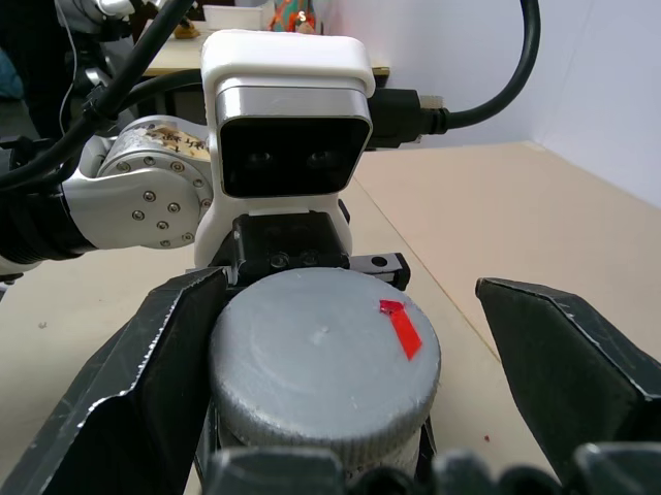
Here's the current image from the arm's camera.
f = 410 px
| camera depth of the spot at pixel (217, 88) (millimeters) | 102 |
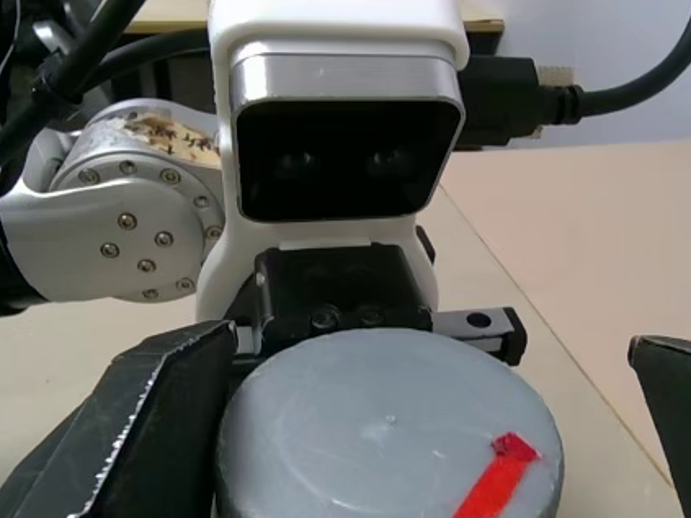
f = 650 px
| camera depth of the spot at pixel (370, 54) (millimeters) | 111 |
